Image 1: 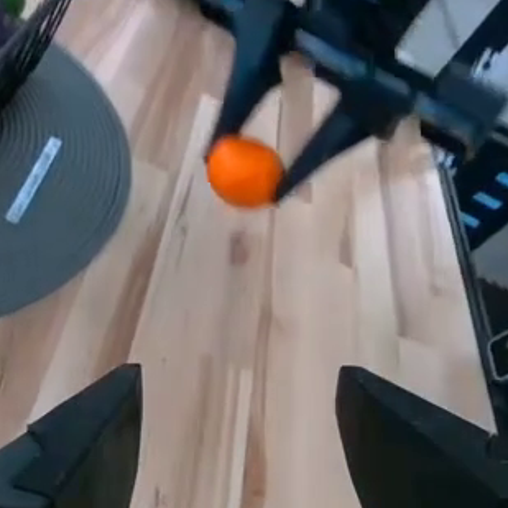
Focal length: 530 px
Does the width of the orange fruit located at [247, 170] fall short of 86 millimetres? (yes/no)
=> Yes
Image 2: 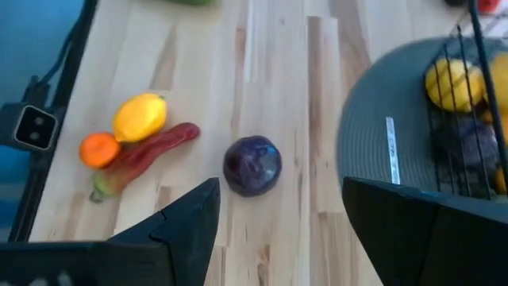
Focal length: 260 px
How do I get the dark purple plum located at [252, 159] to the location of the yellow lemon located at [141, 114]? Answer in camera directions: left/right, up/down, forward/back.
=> Left 124 millimetres, then up 48 millimetres, then forward 25 millimetres
